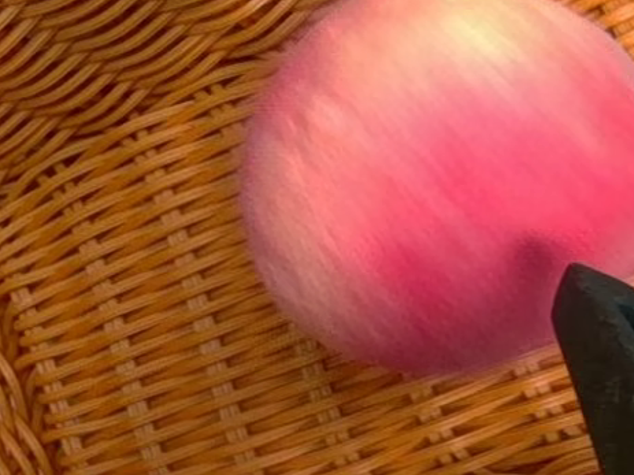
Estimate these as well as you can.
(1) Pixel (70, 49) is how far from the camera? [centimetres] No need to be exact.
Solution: 22cm.
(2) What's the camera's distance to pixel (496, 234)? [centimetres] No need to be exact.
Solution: 17cm.
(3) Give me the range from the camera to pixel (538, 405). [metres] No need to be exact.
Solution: 0.22m.
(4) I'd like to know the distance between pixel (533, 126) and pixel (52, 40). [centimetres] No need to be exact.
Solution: 11cm.
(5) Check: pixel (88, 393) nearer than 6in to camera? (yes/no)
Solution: No.
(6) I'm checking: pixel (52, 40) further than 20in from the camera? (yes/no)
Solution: No.
